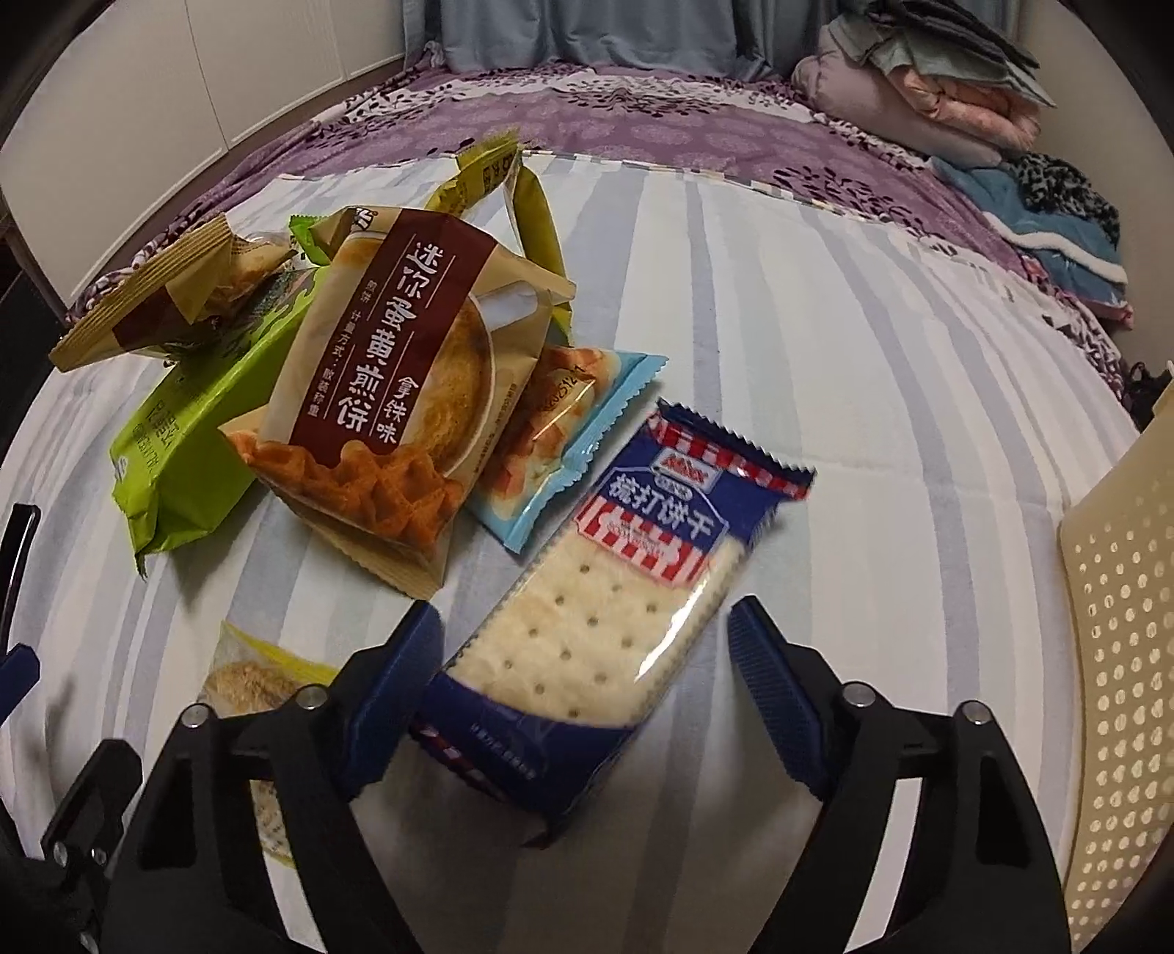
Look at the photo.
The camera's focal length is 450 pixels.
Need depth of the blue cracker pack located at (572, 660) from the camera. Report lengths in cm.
9.9
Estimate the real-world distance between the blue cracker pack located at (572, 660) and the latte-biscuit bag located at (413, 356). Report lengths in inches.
3.2
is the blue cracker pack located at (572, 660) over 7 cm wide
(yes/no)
no
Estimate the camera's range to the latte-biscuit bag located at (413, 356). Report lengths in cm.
10.3
